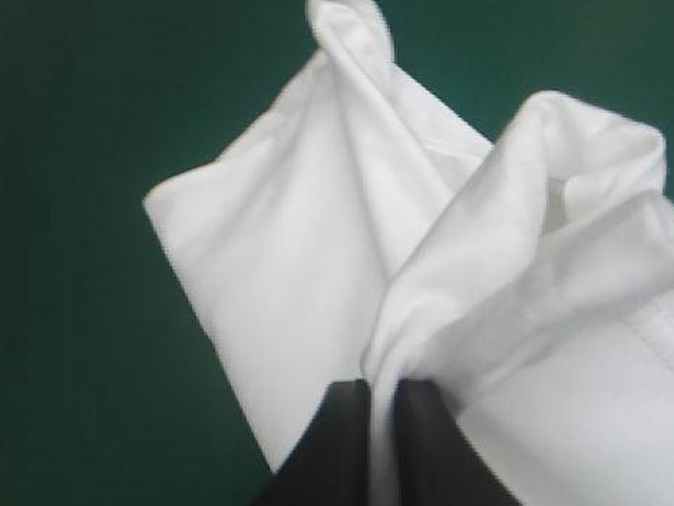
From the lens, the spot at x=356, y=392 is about 0.11 m away.
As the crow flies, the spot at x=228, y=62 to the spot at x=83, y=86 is 0.10 m.
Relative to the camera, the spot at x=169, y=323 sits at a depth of 0.34 m.
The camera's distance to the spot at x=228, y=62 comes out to 0.38 m.
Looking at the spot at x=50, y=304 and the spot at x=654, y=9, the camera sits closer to the spot at x=654, y=9.
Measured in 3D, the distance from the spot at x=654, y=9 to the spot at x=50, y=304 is 0.32 m.
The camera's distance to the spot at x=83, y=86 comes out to 0.42 m.
